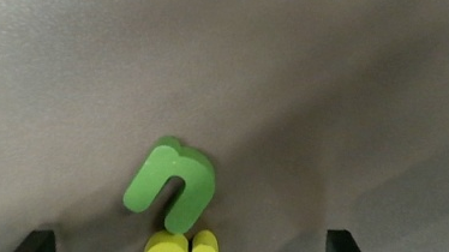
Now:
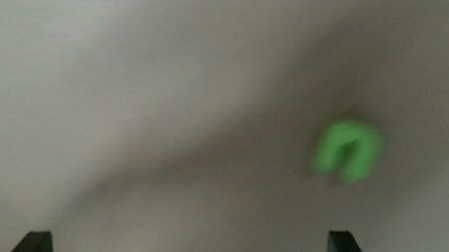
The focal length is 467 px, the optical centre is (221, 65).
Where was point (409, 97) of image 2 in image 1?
[277, 119]
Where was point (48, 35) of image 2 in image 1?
out of view
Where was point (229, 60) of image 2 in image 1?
[3, 34]
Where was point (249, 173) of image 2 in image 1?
[30, 206]
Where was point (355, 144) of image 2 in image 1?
[187, 180]
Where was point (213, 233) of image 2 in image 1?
out of view
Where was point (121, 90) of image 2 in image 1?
out of view
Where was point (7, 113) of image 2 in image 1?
out of view
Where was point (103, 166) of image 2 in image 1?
out of view
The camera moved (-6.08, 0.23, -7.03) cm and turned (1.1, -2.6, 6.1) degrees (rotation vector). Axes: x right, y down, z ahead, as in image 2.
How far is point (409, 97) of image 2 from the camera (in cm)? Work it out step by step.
Same point in image 1: (277, 119)
Lens distortion: small
Corrected for the turn = (277, 119) rotated by (-1.1, 2.6, -6.1) degrees = (305, 121)
Shift in x = 305 - 409 = -104 px
Pixels from centre = 305 - 221 = 84 px
Depth = (focal length * move right - pixels from centre * move ahead) / shift = (467 * (-6.08) - 84 * (-7.03)) / (-104) = (-2839.36 - (-590.52)) / (-104) = -2248.84 / (-104) = 21.6 cm
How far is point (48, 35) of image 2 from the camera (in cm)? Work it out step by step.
Same point in image 1: out of view, so can't triangulate
Estimated depth ~ 20.2 cm
